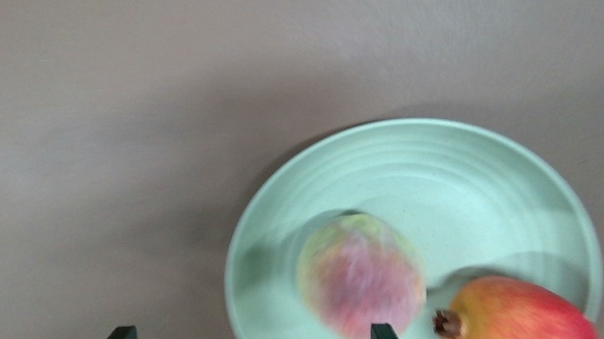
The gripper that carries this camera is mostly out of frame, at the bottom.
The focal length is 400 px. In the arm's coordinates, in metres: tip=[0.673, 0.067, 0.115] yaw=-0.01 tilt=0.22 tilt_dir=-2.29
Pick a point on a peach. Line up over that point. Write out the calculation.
Peach: pixel (360, 278)
Where the gripper would land: (285, 233)
Offset right in the image ≈ 0.047 m
Offset up in the image ≈ -0.004 m
Image right, in the arm's axes = (cos(yaw), sin(yaw)) = (cos(-0.01), sin(-0.01)) = (1.000, -0.010)
Image up, in the arm's axes = (-sin(yaw), cos(yaw)) = (0.010, 1.000)
Move = offset right × image right + offset up × image up = 0.047 × (1.000, -0.010) + (-0.004) × (0.010, 1.000) = (0.047, -0.004) m
Goal = tip + move = (0.673, 0.067) + (0.047, -0.004) = (0.720, 0.063) m
Length of the move = √(0.047² + (-0.004)²) = 0.047 m
Lined up already (within 0.02 m)? 0.047 ≥ 0.02, so no
